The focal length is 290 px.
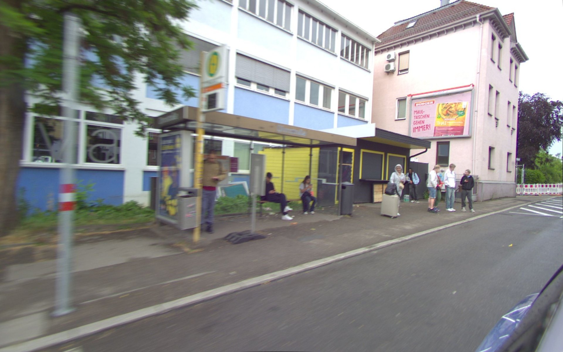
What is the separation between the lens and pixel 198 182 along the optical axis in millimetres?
6538

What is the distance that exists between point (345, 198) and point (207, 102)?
5.64 metres

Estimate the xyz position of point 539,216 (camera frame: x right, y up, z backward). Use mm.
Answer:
(9807, -1587, -10926)

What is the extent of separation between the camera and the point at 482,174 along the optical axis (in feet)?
55.7

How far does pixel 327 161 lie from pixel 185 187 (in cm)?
642

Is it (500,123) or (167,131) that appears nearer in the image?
(167,131)

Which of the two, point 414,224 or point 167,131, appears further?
point 414,224

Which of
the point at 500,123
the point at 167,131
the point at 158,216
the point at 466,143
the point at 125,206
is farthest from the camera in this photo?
the point at 500,123

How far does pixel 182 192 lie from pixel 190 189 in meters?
0.70

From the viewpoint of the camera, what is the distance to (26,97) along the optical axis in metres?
5.17

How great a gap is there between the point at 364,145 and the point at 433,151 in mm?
9225

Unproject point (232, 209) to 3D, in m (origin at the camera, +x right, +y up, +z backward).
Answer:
(-1.47, -1.16, -9.38)

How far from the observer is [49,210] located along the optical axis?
25.9 ft

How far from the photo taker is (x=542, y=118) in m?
32.0

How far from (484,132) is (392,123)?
5.80 metres

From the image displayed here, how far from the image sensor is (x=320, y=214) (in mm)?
9126

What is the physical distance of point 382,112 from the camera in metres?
21.8

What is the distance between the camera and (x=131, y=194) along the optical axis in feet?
33.4

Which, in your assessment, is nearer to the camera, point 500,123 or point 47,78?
point 47,78

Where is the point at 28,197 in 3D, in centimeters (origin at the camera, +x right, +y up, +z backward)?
(-724, -71, -846)

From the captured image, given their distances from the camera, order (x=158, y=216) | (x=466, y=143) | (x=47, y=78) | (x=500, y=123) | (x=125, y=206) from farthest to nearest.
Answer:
(x=500, y=123)
(x=466, y=143)
(x=125, y=206)
(x=158, y=216)
(x=47, y=78)

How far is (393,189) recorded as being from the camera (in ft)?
31.4

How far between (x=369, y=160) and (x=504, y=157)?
44.7 feet
